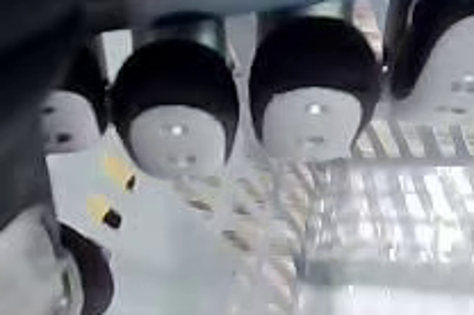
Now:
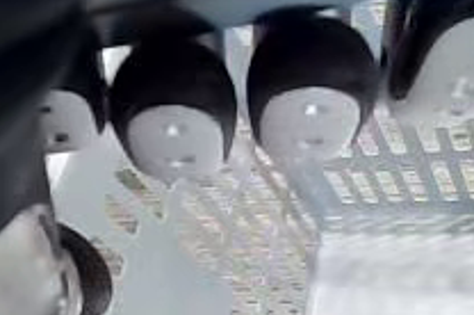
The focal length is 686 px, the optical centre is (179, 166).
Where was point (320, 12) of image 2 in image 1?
on the gripper
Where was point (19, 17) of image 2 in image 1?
on the gripper
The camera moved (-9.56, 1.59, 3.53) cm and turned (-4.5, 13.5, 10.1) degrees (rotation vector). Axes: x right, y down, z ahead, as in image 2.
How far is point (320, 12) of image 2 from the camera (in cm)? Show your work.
In image 1: it moves with the camera, so can't triangulate
Depth by eye ~ 7.7 cm
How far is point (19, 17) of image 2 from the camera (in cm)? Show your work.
In image 1: it moves with the camera, so can't triangulate
Depth by eye ~ 5.8 cm
